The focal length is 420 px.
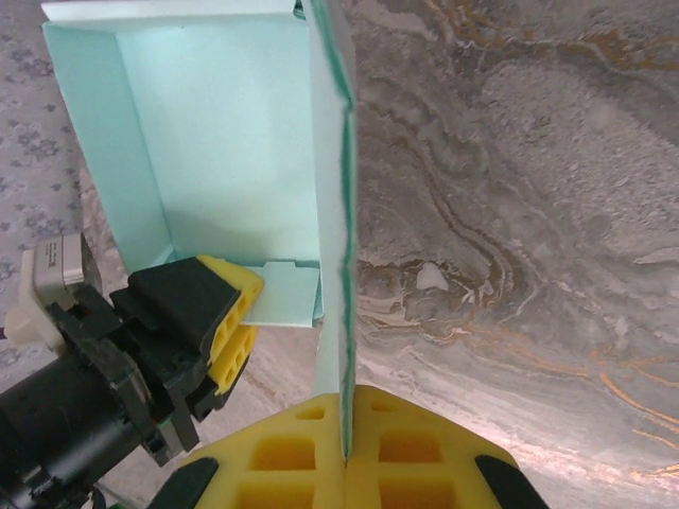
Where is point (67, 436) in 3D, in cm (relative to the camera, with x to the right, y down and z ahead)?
(-11.0, 7.3, 16.5)

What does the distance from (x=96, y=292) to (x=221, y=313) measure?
0.058m

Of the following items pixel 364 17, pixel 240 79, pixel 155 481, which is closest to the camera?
pixel 240 79

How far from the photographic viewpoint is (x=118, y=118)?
0.204 m

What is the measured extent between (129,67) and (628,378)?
0.292 metres

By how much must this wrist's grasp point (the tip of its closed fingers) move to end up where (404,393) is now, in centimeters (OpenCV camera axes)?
(4.3, 6.0, 19.0)

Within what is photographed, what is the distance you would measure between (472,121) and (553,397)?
0.163m

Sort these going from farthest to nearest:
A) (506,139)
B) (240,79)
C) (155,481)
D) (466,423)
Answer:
(155,481), (466,423), (506,139), (240,79)

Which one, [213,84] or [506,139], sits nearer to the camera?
[213,84]

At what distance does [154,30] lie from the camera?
0.630 ft

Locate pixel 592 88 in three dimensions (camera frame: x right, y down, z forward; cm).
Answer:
(12.7, -8.4, 20.7)

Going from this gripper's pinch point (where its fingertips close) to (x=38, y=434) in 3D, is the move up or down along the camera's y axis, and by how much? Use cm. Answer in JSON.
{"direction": "down", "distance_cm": 3.5}

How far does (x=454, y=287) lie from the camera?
0.257 m

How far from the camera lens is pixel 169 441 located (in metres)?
0.203

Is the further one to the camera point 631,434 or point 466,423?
point 466,423

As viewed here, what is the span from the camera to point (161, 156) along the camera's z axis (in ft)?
0.750

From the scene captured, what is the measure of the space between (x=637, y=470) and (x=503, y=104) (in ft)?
0.665

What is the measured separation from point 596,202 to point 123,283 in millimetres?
511

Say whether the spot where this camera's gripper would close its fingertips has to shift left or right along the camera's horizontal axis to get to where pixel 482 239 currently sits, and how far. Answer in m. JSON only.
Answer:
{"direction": "right", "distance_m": 0.083}

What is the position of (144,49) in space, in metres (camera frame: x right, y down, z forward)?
(-0.095, -0.100, 0.198)

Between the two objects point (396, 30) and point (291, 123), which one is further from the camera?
point (396, 30)

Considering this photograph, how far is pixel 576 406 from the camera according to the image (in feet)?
0.720

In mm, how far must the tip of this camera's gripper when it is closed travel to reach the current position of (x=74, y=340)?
133

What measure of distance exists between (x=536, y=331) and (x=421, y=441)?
0.185 metres

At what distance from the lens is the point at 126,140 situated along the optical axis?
0.695 ft

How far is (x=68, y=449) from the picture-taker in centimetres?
16.4

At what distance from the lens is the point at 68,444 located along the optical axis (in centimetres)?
16.5
